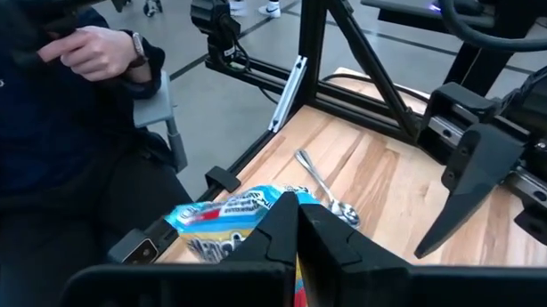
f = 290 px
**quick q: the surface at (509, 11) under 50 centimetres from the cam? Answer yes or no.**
no

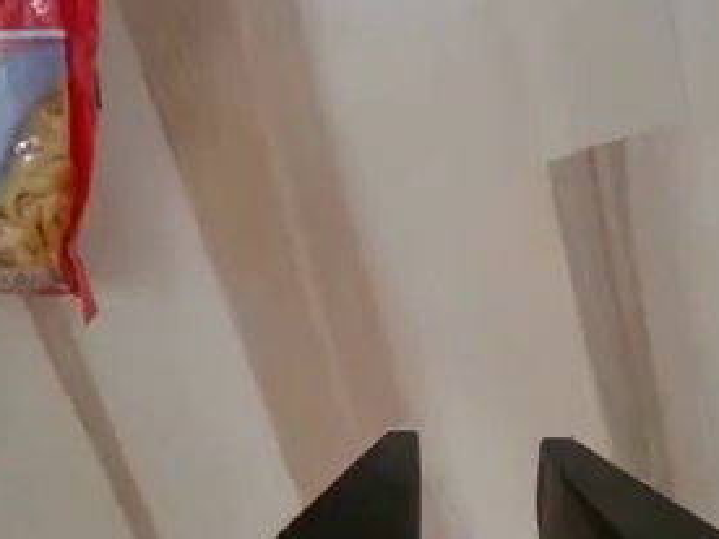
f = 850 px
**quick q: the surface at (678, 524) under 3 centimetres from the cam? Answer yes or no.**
no

